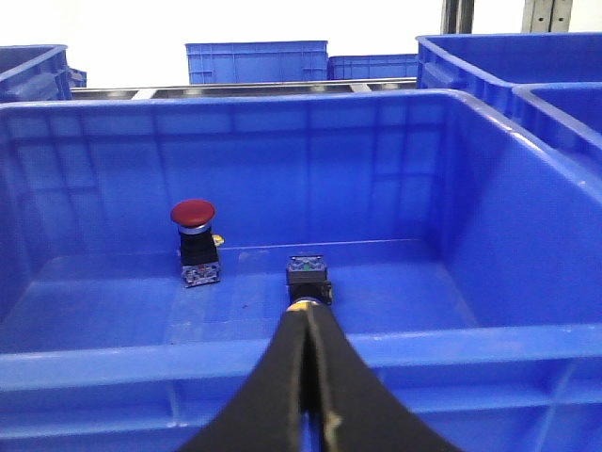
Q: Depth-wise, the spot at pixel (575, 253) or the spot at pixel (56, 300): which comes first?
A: The spot at pixel (575, 253)
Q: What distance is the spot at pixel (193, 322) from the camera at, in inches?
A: 15.0 inches
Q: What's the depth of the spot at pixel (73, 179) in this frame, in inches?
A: 16.7 inches
